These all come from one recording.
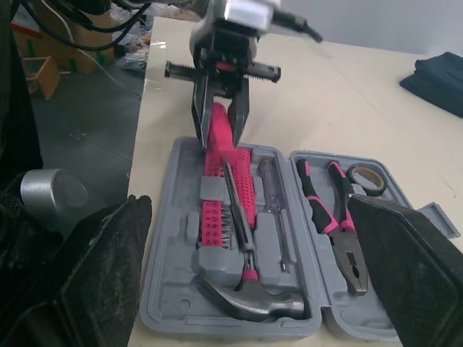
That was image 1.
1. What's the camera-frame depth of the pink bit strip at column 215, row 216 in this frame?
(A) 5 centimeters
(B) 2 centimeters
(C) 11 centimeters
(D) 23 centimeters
D
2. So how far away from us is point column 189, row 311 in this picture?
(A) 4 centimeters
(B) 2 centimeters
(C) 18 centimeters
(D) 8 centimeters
C
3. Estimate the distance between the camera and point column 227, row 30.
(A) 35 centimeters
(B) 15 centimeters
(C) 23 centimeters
C
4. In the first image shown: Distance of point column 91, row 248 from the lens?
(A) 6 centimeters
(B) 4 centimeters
A
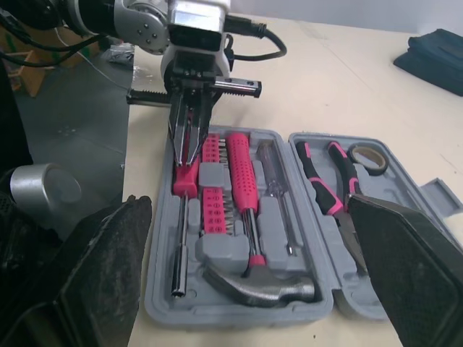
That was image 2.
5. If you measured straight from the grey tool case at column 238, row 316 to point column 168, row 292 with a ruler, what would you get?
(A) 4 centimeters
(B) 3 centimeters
A
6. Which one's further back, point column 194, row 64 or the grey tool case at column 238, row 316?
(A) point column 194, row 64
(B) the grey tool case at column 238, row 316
A
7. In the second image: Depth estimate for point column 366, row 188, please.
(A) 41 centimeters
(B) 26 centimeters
B
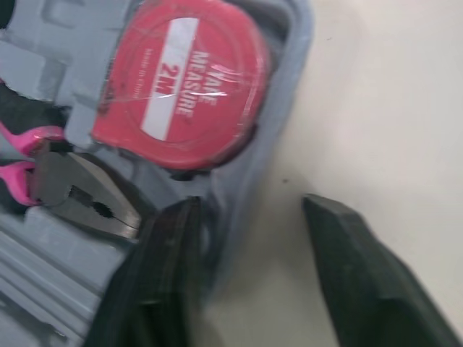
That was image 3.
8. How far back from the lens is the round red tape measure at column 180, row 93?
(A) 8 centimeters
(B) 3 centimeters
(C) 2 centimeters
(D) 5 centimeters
A
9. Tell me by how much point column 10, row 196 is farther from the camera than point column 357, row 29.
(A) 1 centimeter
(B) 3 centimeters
B
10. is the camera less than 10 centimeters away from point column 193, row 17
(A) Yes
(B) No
A
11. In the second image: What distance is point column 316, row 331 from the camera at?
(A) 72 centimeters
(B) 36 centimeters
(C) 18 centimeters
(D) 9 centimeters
C
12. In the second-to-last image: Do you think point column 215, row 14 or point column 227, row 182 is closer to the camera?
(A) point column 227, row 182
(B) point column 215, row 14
B
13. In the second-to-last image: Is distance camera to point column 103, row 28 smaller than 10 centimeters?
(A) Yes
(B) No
B
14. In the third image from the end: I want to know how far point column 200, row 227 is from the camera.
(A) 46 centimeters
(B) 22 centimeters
B
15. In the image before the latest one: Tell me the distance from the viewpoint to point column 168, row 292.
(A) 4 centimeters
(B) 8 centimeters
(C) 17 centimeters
C
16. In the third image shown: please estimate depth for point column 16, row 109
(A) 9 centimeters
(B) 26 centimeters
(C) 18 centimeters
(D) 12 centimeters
D
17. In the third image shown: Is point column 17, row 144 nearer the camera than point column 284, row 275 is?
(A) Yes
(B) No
B
